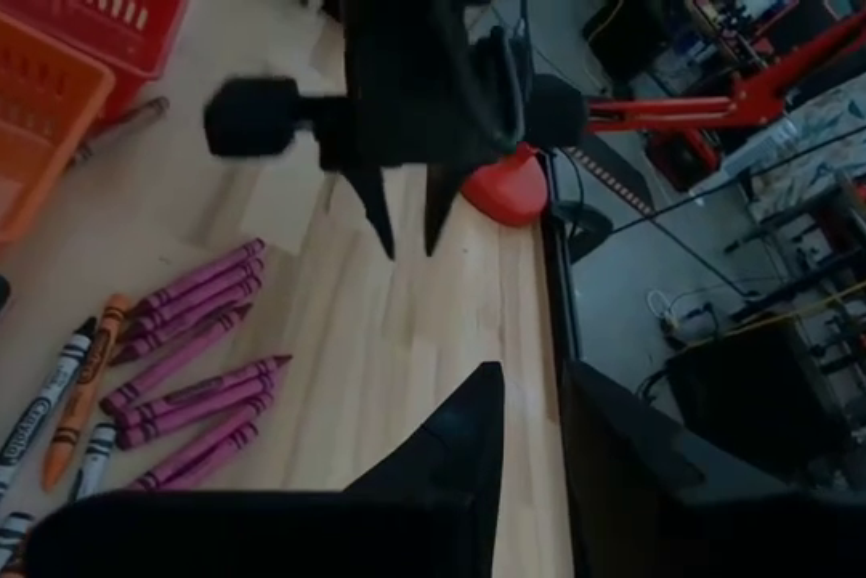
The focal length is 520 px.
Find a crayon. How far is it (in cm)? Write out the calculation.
Pixel: (77, 411)
Endpoints: (45, 490), (124, 295)
Apparent size = √((124 − 45)² + (490 − 295)²) = 210 px
Real size ≈ 9.1 cm
Depth = focal length × real size ÷ apparent size = 520 × 9.1 ÷ 210 = 22.5 cm
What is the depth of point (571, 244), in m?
0.625
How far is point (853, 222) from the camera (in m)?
2.590
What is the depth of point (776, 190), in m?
4.891
